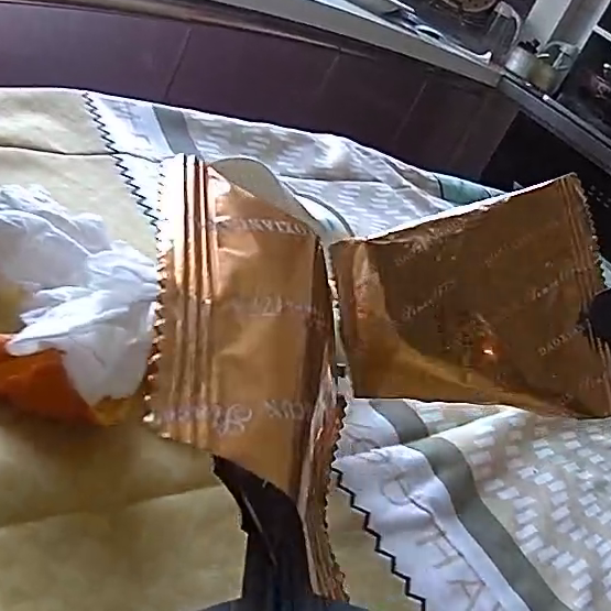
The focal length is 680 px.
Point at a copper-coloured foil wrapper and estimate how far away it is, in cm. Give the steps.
Location: (467, 307)
Edges: (453, 212), (491, 402)
Apparent size = √((491 − 453)² + (402 − 212)²) = 194 px
True size ≈ 5.8 cm
Distance from the camera = focal length × true size / apparent size = 680 × 5.8 / 194 = 20.3 cm
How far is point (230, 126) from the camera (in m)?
0.469
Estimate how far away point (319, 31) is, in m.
0.936
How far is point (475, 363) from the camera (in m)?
0.196
